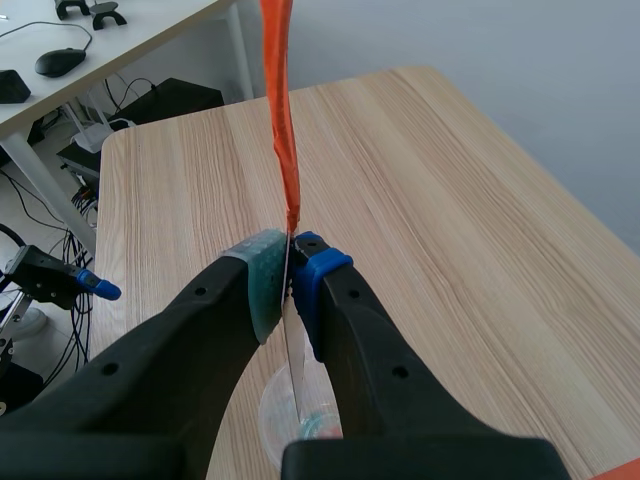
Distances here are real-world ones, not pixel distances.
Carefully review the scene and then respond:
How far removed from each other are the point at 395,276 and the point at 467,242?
101 mm

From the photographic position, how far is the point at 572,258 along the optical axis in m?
0.44

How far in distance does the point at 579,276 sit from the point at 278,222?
353 millimetres

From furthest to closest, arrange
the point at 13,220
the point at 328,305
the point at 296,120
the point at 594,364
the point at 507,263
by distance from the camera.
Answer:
1. the point at 13,220
2. the point at 296,120
3. the point at 507,263
4. the point at 594,364
5. the point at 328,305

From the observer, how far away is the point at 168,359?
0.07 metres

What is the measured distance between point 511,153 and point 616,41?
0.34m

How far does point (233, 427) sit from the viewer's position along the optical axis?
0.35 metres

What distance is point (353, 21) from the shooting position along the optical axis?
3.132 feet

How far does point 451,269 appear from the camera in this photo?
443mm

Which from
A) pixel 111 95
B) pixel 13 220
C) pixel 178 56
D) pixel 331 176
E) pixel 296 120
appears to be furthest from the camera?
pixel 13 220

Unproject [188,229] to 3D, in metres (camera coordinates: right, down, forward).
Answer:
(-0.178, -0.011, 0.504)

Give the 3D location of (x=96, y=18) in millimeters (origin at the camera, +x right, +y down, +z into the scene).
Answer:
(-553, -529, 929)

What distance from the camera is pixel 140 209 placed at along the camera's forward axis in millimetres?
532

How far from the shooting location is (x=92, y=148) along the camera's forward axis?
106.9cm

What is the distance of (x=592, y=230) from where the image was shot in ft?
1.53

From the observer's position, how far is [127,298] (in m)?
0.44

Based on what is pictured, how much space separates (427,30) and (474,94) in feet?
0.58

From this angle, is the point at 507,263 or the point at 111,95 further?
the point at 111,95

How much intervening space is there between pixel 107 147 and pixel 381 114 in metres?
0.45

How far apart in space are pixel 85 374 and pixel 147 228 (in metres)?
0.49

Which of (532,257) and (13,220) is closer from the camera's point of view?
(532,257)

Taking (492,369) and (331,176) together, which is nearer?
(492,369)

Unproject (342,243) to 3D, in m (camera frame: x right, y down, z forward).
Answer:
(0.020, 0.007, 0.476)
